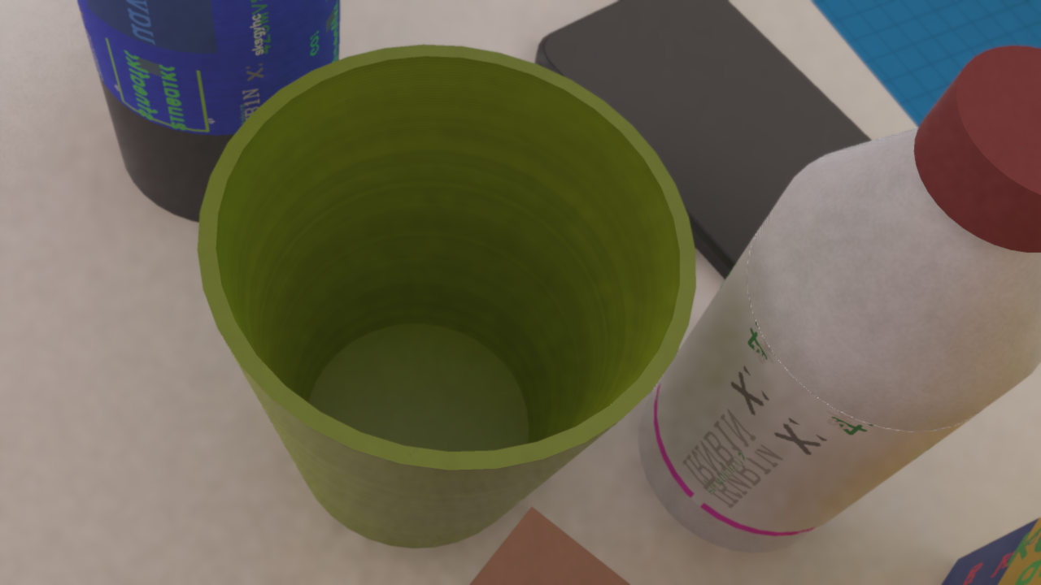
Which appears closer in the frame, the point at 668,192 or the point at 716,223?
the point at 668,192

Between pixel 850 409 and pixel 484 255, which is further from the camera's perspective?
pixel 484 255

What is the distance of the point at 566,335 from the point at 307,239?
0.063 meters

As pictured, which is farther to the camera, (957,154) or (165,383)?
(165,383)

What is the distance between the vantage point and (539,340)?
0.251 m

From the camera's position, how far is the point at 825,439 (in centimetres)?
19.8

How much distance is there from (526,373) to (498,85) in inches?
3.24

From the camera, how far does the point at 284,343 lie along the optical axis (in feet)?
0.747

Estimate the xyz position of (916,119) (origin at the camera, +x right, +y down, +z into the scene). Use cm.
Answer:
(50.7, -22.3, 132.9)

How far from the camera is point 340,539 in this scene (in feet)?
0.802

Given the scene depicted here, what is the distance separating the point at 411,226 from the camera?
24.0cm

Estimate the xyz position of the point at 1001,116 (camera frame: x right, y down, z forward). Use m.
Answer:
(0.071, -0.026, 0.153)

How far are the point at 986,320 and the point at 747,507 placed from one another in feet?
0.273

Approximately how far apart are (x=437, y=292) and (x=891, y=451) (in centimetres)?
11.5

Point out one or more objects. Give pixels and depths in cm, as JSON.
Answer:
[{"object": "cup", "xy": [442, 280], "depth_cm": 25.7}]

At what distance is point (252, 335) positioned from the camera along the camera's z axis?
0.638 ft

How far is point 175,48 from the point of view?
221 mm

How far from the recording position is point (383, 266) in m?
0.249
